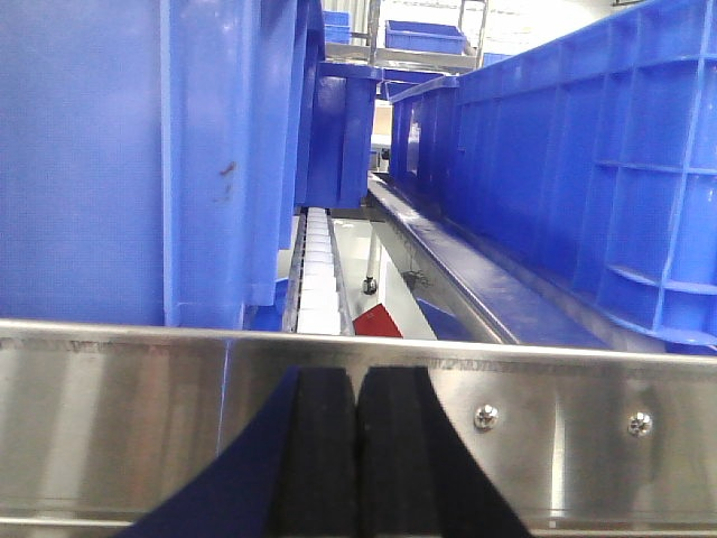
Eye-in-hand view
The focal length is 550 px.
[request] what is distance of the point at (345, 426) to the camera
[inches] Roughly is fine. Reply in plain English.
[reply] The estimated depth of the point at (345, 426) from the camera is 3 inches.
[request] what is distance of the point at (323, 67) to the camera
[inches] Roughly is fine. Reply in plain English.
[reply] The estimated depth of the point at (323, 67) from the camera is 27 inches.
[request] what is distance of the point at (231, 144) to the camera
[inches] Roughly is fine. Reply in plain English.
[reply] The estimated depth of the point at (231, 144) from the camera is 8 inches.
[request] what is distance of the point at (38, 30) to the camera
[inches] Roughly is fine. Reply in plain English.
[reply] The estimated depth of the point at (38, 30) from the camera is 8 inches.
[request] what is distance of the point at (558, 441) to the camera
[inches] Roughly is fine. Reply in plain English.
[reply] The estimated depth of the point at (558, 441) from the camera is 9 inches.
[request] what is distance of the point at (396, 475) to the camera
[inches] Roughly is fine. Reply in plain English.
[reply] The estimated depth of the point at (396, 475) from the camera is 3 inches.
